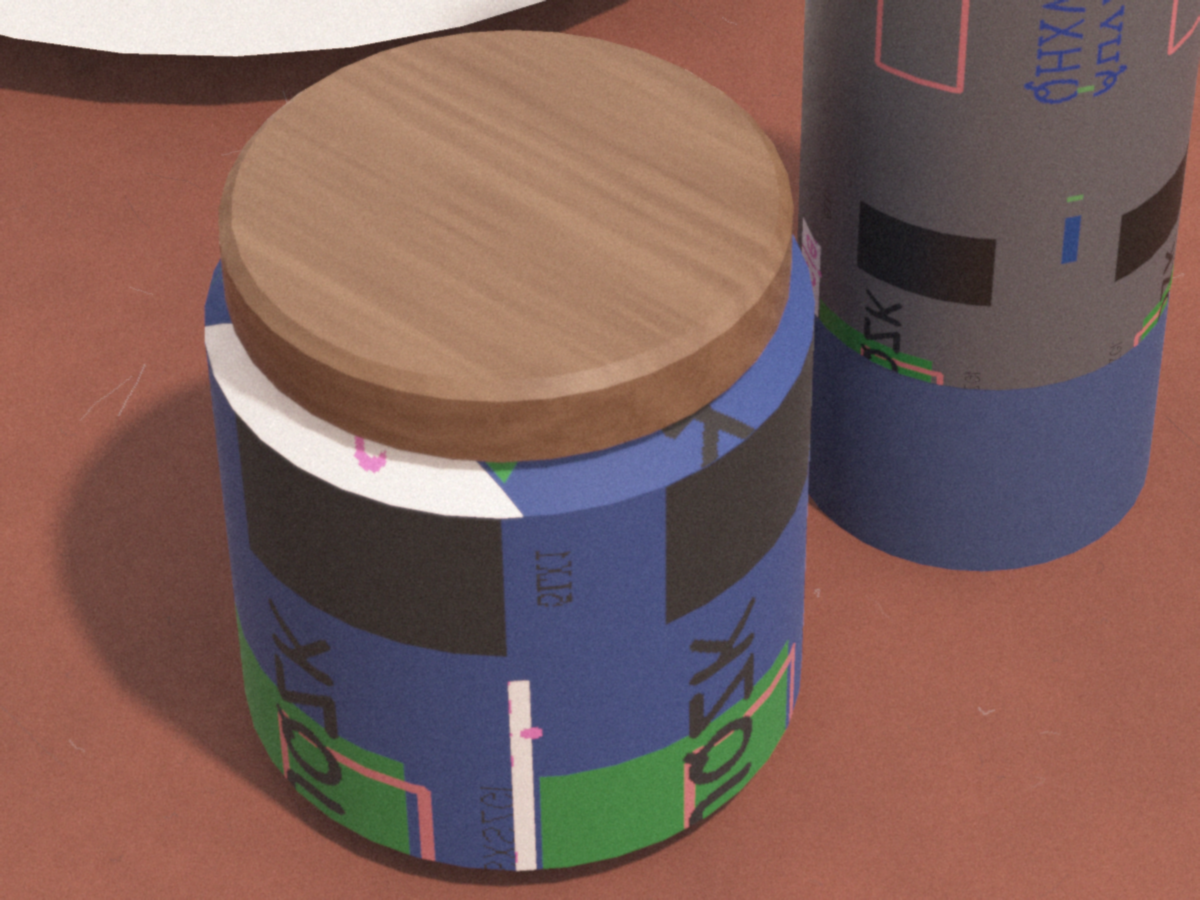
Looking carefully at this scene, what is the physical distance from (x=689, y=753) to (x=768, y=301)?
7.5 cm

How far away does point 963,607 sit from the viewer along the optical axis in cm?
59.6

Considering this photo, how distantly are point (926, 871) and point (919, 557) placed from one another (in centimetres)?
6.5

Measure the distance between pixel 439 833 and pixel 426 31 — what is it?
0.622ft

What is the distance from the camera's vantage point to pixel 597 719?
20.85 inches

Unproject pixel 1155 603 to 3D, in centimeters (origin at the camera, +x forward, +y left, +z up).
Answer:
(59.6, -8.9, -2.5)

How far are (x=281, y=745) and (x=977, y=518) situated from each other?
11.9cm

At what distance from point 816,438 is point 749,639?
7.3 cm

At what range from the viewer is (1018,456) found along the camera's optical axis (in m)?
0.585

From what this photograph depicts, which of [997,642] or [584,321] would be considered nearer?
[584,321]

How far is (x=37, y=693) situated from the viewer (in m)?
0.585

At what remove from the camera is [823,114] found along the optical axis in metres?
0.560

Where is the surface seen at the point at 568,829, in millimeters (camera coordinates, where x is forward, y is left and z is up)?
(544, 5, -56)

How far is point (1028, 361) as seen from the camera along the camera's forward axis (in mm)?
571

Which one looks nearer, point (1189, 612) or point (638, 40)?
point (1189, 612)

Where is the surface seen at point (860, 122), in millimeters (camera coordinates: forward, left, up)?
(551, -39, 49)

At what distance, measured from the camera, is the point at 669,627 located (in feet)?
1.716

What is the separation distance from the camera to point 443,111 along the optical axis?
0.531m

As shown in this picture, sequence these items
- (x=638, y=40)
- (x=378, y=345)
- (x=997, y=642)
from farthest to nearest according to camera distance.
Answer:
(x=638, y=40)
(x=997, y=642)
(x=378, y=345)

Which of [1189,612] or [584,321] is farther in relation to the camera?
[1189,612]

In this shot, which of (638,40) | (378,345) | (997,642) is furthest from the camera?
(638,40)

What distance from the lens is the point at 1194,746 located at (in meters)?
0.574

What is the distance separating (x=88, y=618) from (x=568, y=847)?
0.320 feet
